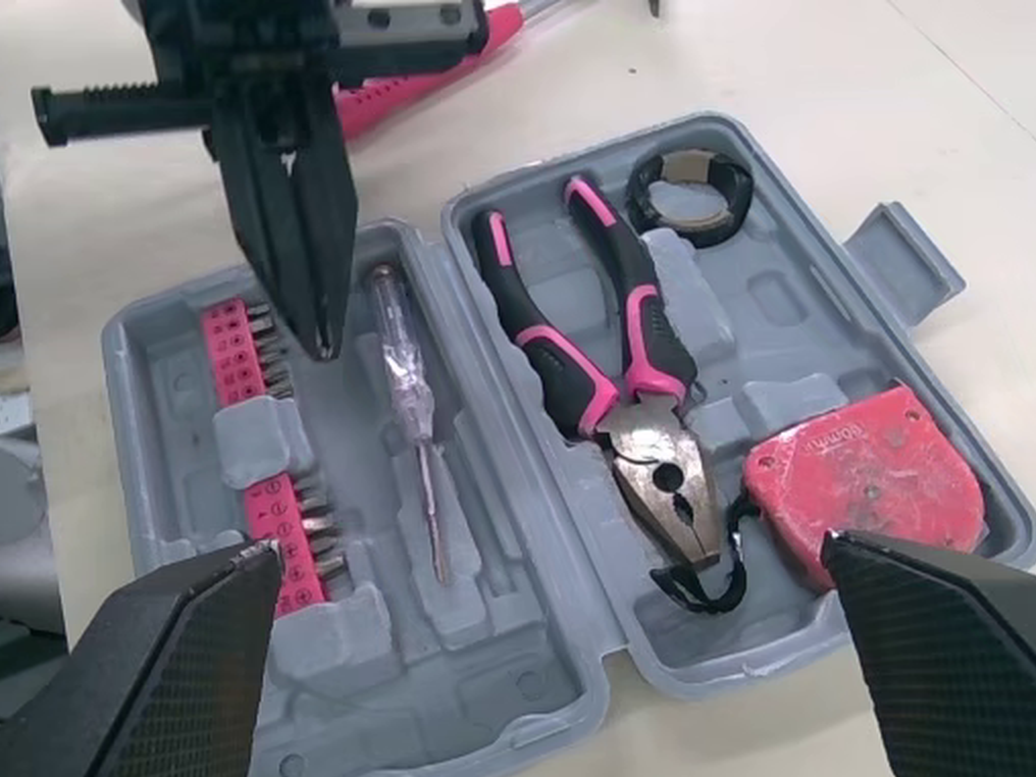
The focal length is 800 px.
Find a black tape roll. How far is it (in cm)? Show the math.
Pixel: (684, 168)
Edge pixels: (631, 179), (747, 211)
Apparent size = √((747 − 631)² + (211 − 179)²) = 120 px
Actual size ≈ 4.3 cm
Distance from the camera = focal length × actual size ÷ apparent size = 800 × 4.3 ÷ 120 = 28.7 cm
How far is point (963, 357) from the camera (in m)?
0.255
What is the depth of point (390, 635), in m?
0.220
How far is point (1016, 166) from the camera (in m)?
0.291
